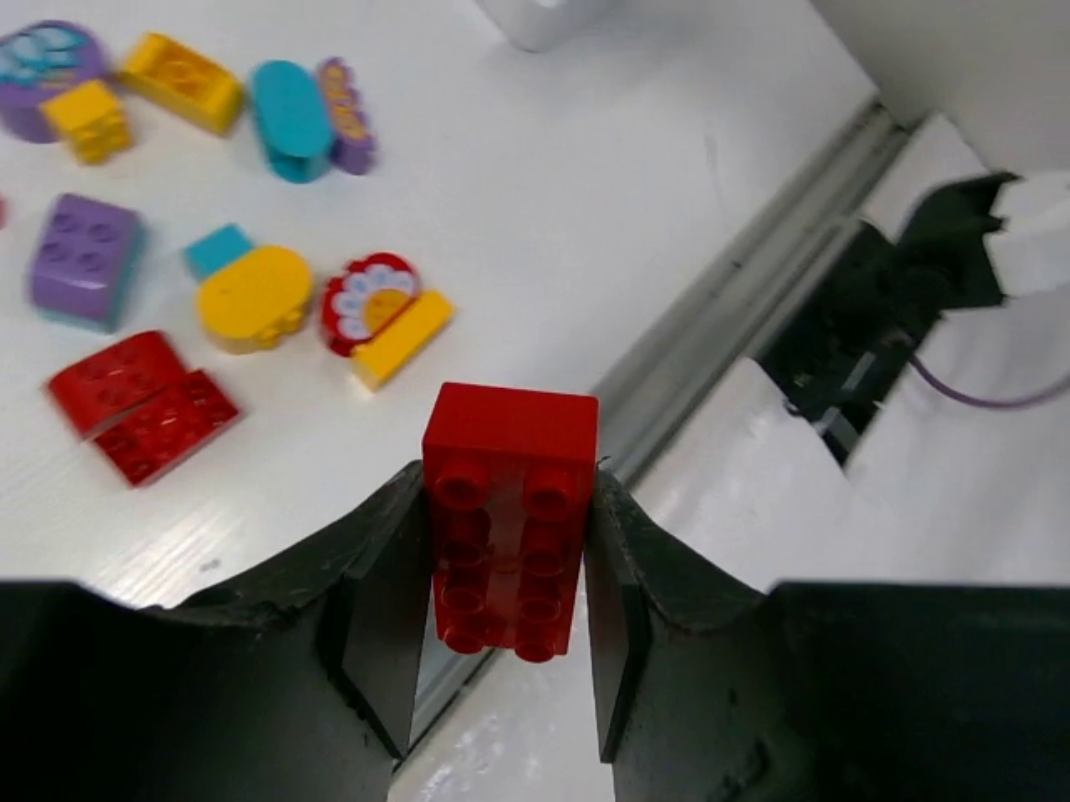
Question: how far between the purple block located at (86, 254) and the yellow block located at (183, 81)
Answer: About 0.128 metres apart.

Question: Please check if the yellow block located at (183, 81)'s width goes beyond 0.079 metres.
Answer: nope

Question: Please tell me the depth of the yellow block located at (183, 81) as seen from the camera.
Answer: 0.372 metres or so.

Question: What's your best estimate of how long the purple block located at (86, 254) is?
Answer: Approximately 0.062 metres.

